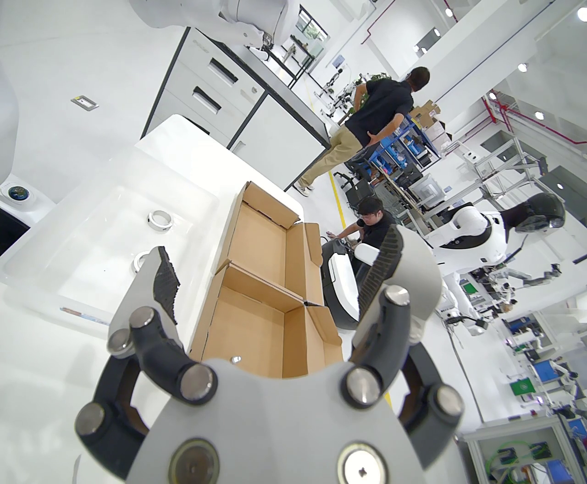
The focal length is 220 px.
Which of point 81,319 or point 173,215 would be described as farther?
point 173,215

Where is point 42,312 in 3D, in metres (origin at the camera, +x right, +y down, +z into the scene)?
(-0.310, 0.104, 0.270)

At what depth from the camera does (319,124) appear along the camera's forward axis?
114.5 cm

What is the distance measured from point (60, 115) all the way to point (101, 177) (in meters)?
1.351

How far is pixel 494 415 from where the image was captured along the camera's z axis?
2917mm

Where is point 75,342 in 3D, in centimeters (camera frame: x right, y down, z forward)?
(-27.0, 14.3, 27.6)

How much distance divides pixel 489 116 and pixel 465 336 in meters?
6.016

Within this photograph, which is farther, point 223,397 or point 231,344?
point 231,344

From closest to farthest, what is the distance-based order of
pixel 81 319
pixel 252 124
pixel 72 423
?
pixel 72 423
pixel 81 319
pixel 252 124

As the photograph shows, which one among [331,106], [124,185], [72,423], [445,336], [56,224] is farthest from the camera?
[331,106]

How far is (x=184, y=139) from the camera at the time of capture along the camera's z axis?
2.317ft

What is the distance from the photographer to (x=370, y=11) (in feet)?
17.096

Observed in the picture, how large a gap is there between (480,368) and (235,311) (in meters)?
5.169

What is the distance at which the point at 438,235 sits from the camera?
1.273 meters

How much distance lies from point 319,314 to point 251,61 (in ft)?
3.529

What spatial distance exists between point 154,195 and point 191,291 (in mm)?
234

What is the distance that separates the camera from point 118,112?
5.023 ft

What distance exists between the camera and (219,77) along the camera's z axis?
2.945 feet

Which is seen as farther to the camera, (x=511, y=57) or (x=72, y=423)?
(x=511, y=57)

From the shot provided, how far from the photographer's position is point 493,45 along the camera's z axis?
3.601 meters

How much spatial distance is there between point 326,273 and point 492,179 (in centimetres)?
478.6

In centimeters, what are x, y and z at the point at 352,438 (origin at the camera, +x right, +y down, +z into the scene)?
(1.6, 4.6, 4.7)

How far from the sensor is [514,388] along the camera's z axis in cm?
378.1
